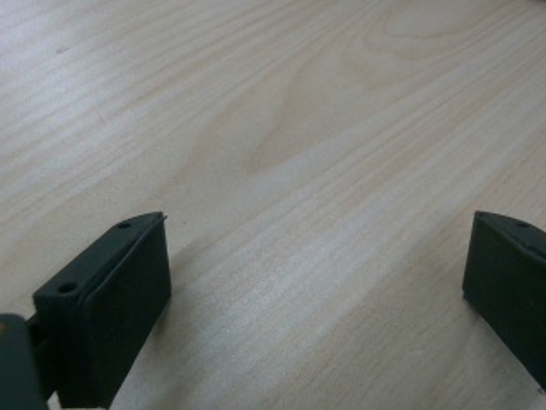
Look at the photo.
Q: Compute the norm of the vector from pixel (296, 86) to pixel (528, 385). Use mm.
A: That's roughly 118 mm.
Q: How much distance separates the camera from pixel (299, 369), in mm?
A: About 93 mm.
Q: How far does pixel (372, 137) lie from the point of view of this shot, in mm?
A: 128 mm, roughly.
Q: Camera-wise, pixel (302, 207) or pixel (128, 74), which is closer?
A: Pixel (302, 207) is in front.
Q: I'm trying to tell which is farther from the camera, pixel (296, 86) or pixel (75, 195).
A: That would be pixel (296, 86).
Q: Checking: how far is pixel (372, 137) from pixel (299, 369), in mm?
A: ~79 mm
